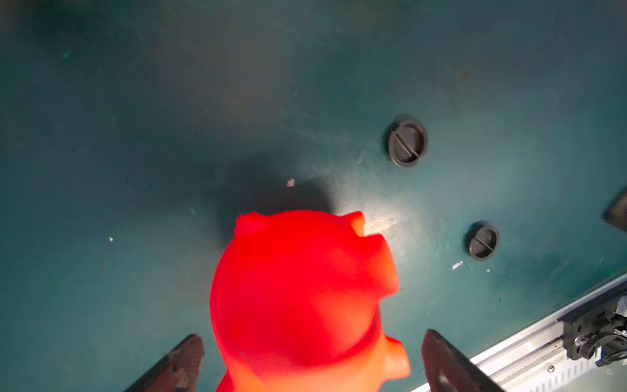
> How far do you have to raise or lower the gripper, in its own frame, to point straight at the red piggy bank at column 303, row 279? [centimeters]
1.3 centimeters up.
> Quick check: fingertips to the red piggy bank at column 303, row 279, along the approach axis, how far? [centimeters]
About 1.3 centimeters.
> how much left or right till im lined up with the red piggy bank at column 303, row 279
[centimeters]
0.3 centimeters to the left.
